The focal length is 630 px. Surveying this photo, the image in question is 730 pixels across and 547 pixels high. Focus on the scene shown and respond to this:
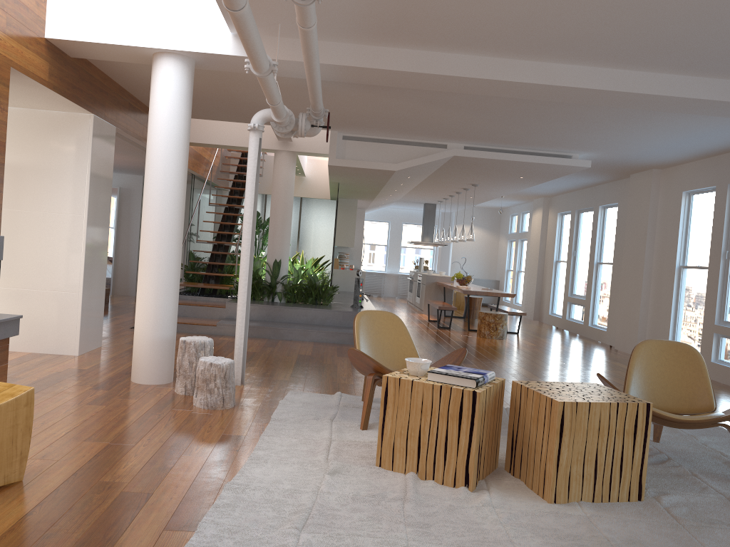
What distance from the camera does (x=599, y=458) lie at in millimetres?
3192

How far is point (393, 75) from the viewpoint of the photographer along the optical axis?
509 cm

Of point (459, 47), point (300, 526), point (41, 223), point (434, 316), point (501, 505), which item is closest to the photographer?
point (300, 526)

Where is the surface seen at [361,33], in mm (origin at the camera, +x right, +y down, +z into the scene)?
(-24, -1780, 4677)

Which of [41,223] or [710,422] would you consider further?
[41,223]

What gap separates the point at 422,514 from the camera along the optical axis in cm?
287

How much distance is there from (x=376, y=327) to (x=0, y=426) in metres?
2.70

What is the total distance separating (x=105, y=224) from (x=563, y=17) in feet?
15.4

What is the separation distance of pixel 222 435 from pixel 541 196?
1115cm

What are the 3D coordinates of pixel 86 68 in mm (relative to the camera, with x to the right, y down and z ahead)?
(-2484, -1829, 5642)

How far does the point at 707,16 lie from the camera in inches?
154

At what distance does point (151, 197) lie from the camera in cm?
499

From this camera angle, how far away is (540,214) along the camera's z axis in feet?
45.7

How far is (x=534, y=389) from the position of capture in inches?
132

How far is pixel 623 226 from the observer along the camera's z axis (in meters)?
10.1

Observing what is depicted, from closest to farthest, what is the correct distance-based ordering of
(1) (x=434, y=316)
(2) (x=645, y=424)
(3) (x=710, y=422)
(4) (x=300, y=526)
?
(4) (x=300, y=526)
(2) (x=645, y=424)
(3) (x=710, y=422)
(1) (x=434, y=316)

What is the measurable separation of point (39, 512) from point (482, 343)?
727cm

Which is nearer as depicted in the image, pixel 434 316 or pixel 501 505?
pixel 501 505

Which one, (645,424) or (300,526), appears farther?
(645,424)

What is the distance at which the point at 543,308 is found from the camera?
13612 millimetres

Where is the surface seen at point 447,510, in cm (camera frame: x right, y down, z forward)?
(38, 110, 294)

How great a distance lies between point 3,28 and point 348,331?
201 inches

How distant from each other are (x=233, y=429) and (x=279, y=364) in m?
2.35
